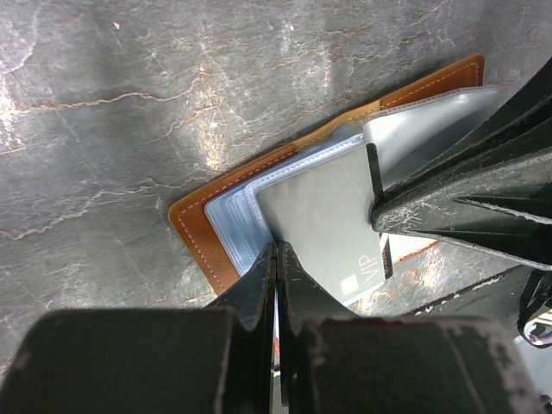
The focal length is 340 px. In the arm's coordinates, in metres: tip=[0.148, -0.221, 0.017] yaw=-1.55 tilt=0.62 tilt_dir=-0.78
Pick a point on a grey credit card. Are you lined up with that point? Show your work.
Grey credit card: pixel (327, 222)
Going straight down, the gripper lands at: (266, 241)
Error right in the picture ≈ 0.025 m
Error up in the picture ≈ 0.010 m
Picture right, in the arm's axes = (cos(yaw), sin(yaw)) = (cos(-1.55), sin(-1.55)) = (0.021, -1.000)
Picture up, in the arm's axes = (-sin(yaw), cos(yaw)) = (1.000, 0.021)
Move = error right × picture right + error up × picture up = 0.025 × (0.021, -1.000) + 0.010 × (1.000, 0.021) = (0.011, -0.025) m
New position = tip + move = (0.148, -0.221) + (0.011, -0.025) = (0.159, -0.246) m
Distance to move = √(0.011² + (-0.025)²) = 0.027 m
Lined up (within 0.02 m)? 0.027 ≥ 0.02, so no
